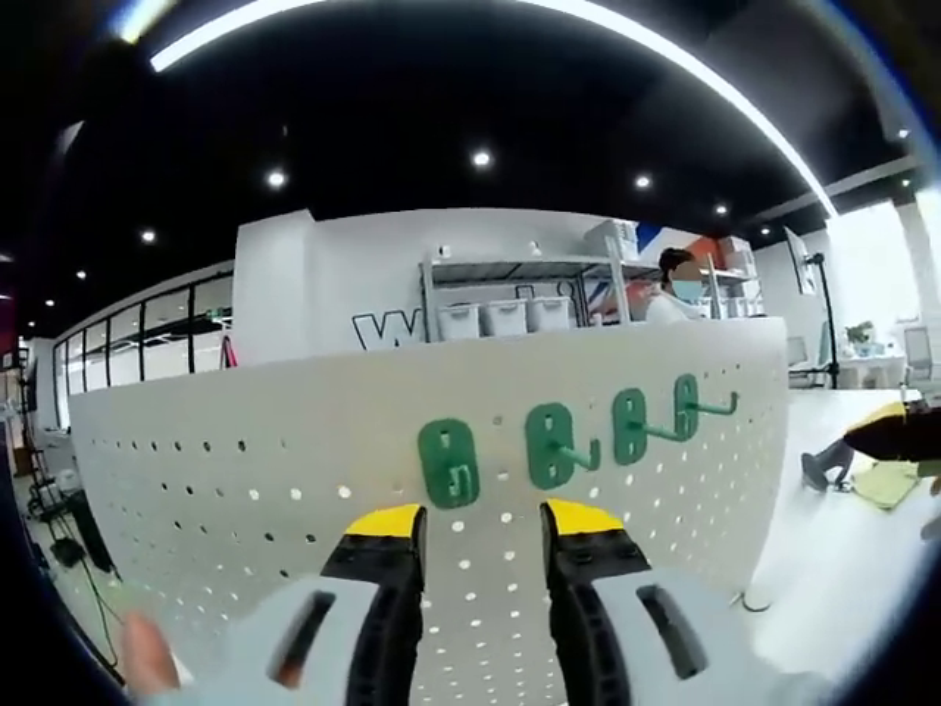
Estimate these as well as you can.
The camera sees the green hook at <449, 462> at a depth of 13.8 cm.
The distance from the white pegboard at <219, 456> to the green hook at <449, 462> is 12.2 cm.
The real-world width of the green hook at <449, 462> is close to 2.6 cm.
